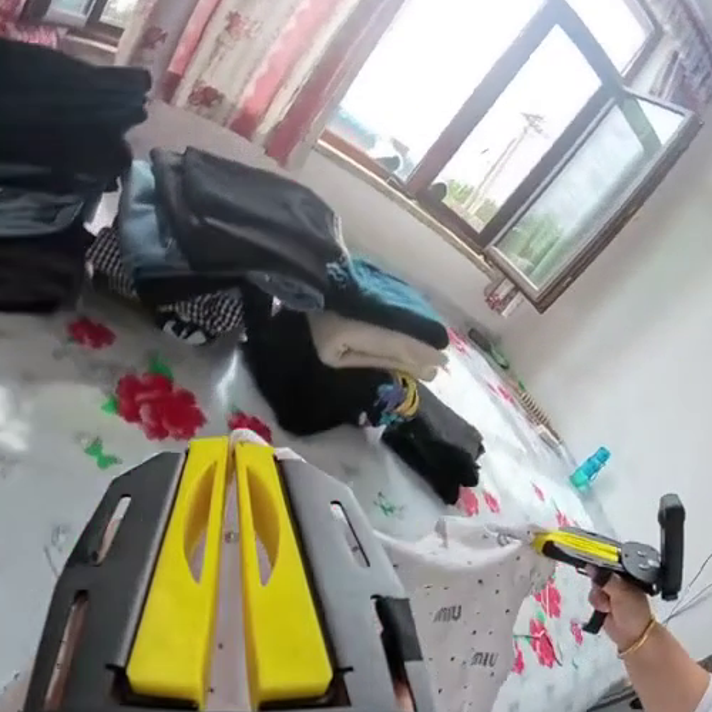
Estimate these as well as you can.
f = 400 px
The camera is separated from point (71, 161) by 47.7cm.
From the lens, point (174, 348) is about 65.8cm away.
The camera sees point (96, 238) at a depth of 55.1cm.
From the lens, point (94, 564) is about 6.0cm away.
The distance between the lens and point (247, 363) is 76.3cm.
